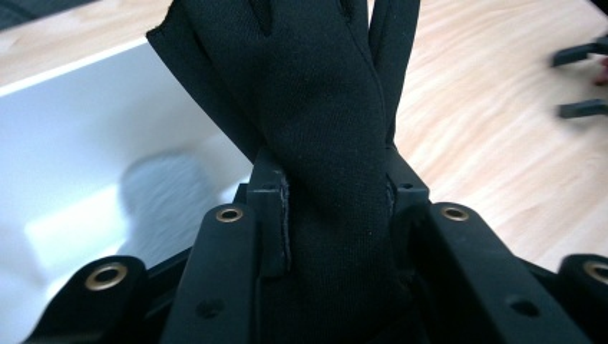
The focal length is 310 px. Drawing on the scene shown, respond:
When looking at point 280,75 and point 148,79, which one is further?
point 148,79

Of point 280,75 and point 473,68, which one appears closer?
point 280,75

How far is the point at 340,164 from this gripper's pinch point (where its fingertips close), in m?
0.026

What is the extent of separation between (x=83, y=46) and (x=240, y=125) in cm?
33.4

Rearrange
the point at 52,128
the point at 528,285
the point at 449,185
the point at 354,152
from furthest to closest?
the point at 449,185
the point at 52,128
the point at 354,152
the point at 528,285

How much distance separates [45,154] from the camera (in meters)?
0.220

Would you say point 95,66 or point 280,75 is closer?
point 280,75

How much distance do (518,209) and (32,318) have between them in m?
0.466

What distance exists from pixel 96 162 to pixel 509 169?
422 millimetres

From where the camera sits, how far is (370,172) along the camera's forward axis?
8.6 cm

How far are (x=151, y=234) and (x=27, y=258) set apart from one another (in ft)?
0.315

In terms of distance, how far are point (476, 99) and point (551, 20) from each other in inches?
8.46

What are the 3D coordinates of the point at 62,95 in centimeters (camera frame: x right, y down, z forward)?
(-14.7, -4.7, 18.8)

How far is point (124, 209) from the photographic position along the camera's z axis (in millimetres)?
282

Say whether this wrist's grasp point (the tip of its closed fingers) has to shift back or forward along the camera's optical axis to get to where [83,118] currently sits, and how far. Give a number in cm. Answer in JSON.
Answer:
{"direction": "forward", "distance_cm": 10.0}

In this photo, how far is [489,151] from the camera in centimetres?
36.3

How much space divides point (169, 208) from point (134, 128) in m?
0.078

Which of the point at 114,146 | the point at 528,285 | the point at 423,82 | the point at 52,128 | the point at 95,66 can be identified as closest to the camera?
the point at 528,285

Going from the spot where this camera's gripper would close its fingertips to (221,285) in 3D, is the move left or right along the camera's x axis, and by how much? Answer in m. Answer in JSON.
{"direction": "left", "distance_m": 0.024}

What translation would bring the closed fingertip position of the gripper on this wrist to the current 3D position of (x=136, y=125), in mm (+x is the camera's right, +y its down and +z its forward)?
(-142, -39, 133)

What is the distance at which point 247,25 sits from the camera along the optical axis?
89 millimetres

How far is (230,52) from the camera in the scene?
0.091 metres

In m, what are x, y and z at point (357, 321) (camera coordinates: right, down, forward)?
(0.015, 0.042, 0.087)

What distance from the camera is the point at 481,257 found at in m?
0.062

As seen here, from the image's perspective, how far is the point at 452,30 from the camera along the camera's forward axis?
16.65 inches

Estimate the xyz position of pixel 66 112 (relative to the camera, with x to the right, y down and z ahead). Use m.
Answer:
(-0.154, -0.039, 0.200)

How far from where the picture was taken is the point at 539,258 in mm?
324
